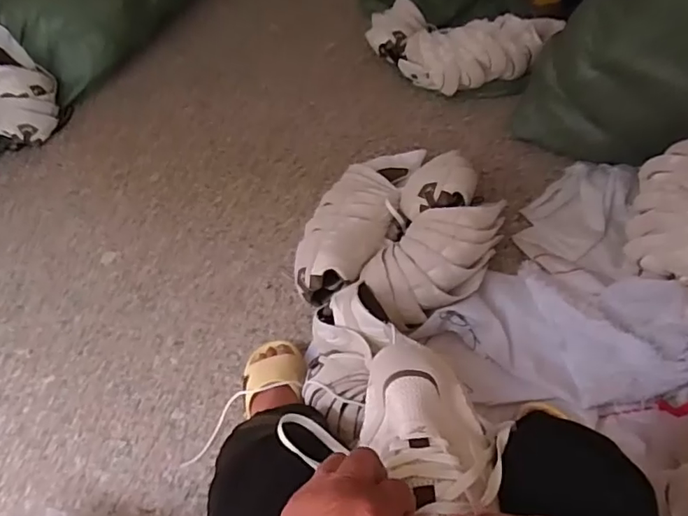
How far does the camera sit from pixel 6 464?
2.861 ft

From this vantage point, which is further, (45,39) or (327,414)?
(45,39)

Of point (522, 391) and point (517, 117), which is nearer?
point (522, 391)

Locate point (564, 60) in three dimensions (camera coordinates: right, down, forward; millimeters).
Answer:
(454, -406, 1100)

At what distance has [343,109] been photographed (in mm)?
1440

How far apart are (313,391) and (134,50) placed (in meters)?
1.19

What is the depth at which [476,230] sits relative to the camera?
959mm

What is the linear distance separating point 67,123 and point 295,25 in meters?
0.74

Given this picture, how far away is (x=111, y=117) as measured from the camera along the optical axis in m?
1.42

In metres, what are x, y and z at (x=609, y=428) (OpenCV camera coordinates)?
(0.413, 0.266, 0.833)

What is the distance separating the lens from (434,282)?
3.046 feet

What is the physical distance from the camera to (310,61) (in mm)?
1594

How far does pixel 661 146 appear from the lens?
1.07 meters

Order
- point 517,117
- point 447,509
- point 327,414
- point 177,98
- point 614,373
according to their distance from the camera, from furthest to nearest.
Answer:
point 177,98 → point 517,117 → point 614,373 → point 327,414 → point 447,509

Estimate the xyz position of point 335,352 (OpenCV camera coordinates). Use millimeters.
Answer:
(-13, 151, 865)

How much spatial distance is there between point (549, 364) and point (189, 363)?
0.63 m

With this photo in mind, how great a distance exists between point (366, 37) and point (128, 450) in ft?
4.03

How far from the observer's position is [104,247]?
1158mm

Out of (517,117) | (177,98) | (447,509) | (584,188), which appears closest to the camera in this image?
(447,509)

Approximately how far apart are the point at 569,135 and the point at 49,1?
4.341 ft

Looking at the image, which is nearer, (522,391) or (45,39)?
(522,391)

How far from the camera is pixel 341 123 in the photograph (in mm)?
1393

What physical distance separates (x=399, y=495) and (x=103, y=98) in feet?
4.67
